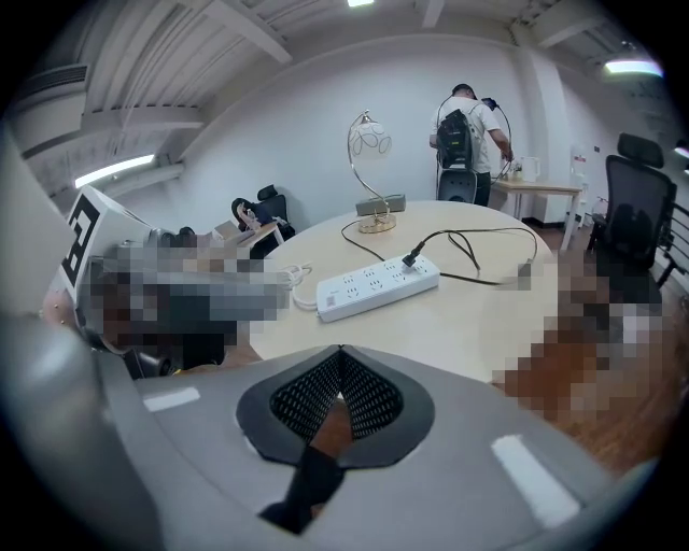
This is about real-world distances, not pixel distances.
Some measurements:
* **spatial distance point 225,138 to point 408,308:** 3.0 meters
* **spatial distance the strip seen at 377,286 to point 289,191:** 2.2 meters
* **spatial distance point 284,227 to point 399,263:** 1.9 meters
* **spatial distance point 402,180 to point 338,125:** 1.0 meters
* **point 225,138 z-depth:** 1.6 meters
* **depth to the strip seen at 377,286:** 0.3 meters
